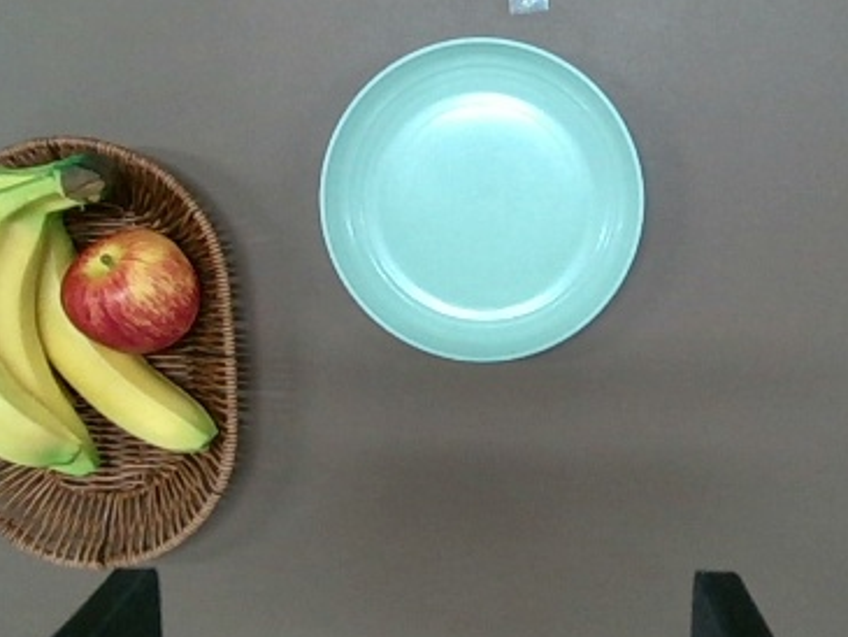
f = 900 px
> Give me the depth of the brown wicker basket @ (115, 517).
23.5 inches
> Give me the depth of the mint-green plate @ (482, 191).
22.3 inches
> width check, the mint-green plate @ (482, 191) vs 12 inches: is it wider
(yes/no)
No
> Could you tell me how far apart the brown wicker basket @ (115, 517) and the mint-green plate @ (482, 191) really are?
12.9 inches
